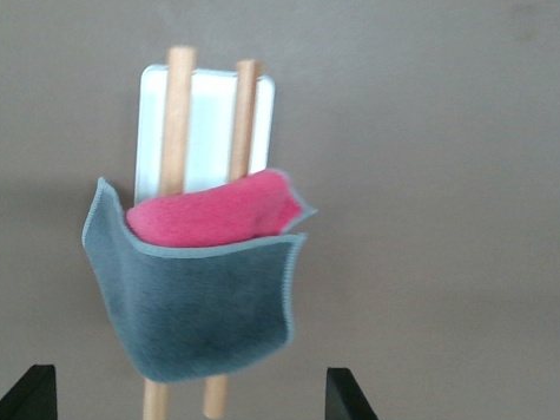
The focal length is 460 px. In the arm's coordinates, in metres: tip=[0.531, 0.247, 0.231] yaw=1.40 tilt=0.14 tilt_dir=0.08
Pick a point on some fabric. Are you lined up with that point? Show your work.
Fabric: at (196, 313)
Spot straight below the gripper: (197, 273)
Error right in the picture ~ -0.002 m
Error up in the picture ~ -0.026 m
Picture right, in the arm's axes = (cos(yaw), sin(yaw)) = (cos(1.40), sin(1.40)) = (0.170, 0.985)
Picture up, in the arm's axes = (-sin(yaw), cos(yaw)) = (-0.985, 0.170)
Move = error right * picture right + error up * picture up = -0.002 * (0.170, 0.985) + (-0.026) * (-0.985, 0.170) = (0.025, -0.006) m
Goal = tip + move = (0.531, 0.247) + (0.025, -0.006) = (0.556, 0.241) m
Distance to move = sqrt(0.025**2 + (-0.006)**2) = 0.026 m
Lined up (within 0.02 m)? 0.026 >= 0.02, so no
